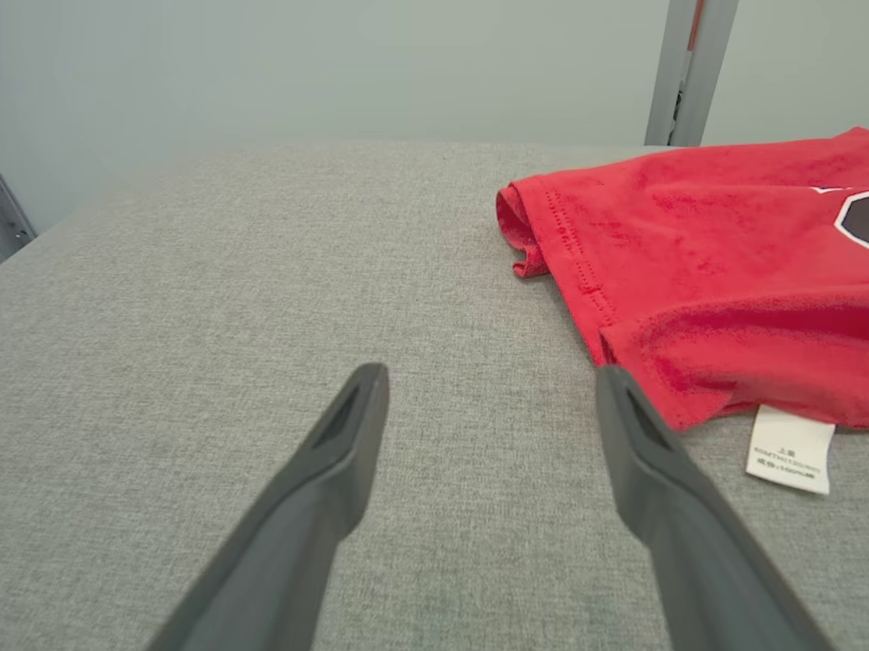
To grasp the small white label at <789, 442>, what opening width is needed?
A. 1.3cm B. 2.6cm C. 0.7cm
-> B
